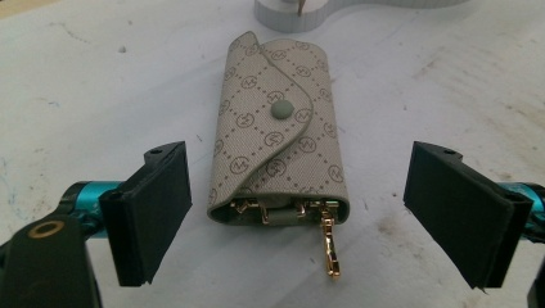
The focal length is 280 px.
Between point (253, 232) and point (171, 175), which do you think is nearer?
point (171, 175)

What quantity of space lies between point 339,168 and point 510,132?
12.0 centimetres

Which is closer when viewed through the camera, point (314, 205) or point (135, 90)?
point (314, 205)

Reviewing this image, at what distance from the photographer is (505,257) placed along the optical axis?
6.7 centimetres

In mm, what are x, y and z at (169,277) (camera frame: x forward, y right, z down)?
(119, -44, 53)

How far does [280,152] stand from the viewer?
0.119m

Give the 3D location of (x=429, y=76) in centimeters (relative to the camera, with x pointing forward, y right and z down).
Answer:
(19.0, 10.8, -5.3)

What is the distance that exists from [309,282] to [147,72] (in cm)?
16.3

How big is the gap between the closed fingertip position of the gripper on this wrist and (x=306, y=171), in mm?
7

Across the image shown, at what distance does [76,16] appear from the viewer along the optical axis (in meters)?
0.219

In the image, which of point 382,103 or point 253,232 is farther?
point 382,103

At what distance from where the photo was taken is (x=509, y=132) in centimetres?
16.5

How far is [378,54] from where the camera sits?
0.658 feet

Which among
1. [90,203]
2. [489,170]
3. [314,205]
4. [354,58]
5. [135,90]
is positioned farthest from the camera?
[354,58]

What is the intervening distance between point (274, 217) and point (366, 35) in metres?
0.167

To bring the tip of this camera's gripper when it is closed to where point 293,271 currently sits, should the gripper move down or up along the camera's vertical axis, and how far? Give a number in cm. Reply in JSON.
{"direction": "down", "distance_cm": 4.4}

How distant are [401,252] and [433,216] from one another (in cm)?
4.8

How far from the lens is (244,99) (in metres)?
0.136

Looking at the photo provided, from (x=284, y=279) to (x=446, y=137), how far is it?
4.82 inches

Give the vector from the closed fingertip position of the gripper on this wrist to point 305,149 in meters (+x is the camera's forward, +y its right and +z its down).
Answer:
(0.010, 0.005, -0.009)

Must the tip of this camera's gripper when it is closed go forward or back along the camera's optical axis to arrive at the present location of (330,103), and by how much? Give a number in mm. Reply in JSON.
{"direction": "forward", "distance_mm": 36}

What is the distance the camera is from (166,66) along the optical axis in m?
0.190

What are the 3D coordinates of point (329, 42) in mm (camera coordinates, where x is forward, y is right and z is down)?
(206, 42, -83)

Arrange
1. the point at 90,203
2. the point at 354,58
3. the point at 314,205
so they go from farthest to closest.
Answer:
the point at 354,58, the point at 314,205, the point at 90,203

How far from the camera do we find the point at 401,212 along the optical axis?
13.6cm

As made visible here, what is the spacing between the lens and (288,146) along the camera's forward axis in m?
0.123

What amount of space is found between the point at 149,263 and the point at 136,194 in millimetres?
19
